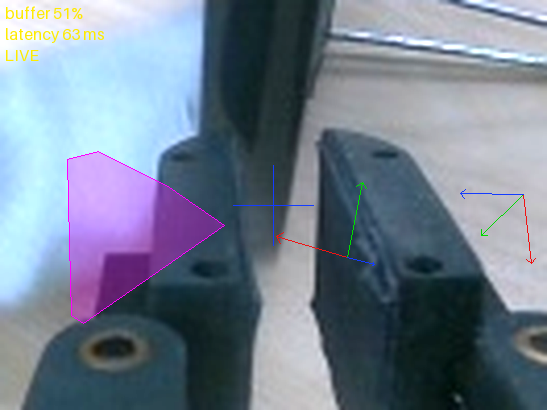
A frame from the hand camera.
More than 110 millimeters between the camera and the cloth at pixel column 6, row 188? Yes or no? Yes.
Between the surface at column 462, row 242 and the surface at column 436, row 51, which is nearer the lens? surface at column 462, row 242
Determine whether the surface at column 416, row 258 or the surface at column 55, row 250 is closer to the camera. surface at column 416, row 258
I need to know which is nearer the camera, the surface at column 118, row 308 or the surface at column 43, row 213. surface at column 118, row 308
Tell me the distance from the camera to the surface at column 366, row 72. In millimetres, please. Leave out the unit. 222
